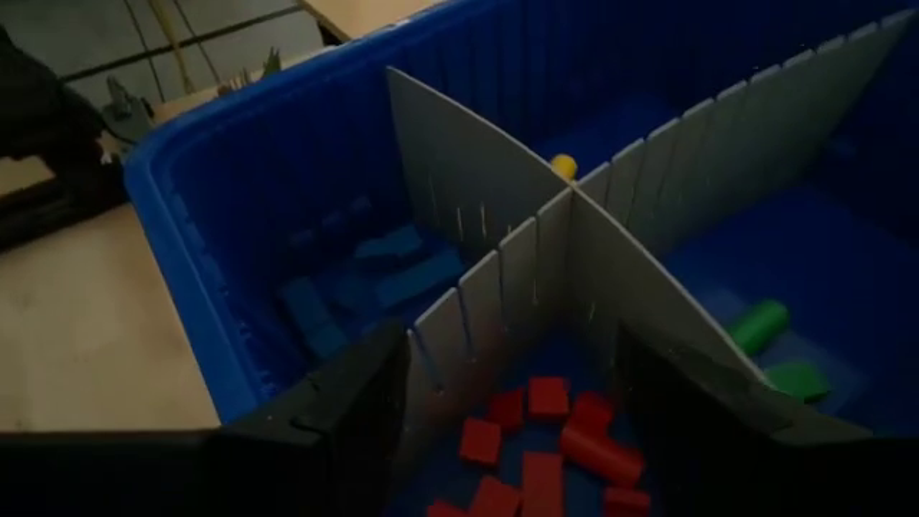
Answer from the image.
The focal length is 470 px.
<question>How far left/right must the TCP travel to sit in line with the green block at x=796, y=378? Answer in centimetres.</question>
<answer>25.1 cm right.</answer>
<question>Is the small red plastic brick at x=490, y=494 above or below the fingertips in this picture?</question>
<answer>The small red plastic brick at x=490, y=494 appears below the fingertips in the picture.</answer>
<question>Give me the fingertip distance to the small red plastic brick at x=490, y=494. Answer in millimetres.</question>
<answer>Roughly 264 mm.</answer>
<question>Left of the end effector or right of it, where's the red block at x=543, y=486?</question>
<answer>The red block at x=543, y=486? right.</answer>
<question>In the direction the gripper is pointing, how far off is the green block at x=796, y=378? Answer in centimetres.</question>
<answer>21.2 cm.</answer>
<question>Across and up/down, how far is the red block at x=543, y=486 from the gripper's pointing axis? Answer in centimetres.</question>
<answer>Move the gripper 4.7 cm right and 21.4 cm down.</answer>
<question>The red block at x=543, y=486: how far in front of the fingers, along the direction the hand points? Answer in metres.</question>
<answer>The red block at x=543, y=486 is 0.160 m ahead.</answer>
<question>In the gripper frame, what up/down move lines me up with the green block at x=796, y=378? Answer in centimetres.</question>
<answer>Shift 15.9 cm down.</answer>
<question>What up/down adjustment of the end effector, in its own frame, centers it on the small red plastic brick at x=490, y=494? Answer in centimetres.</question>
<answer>The gripper should go 21.5 cm down.</answer>
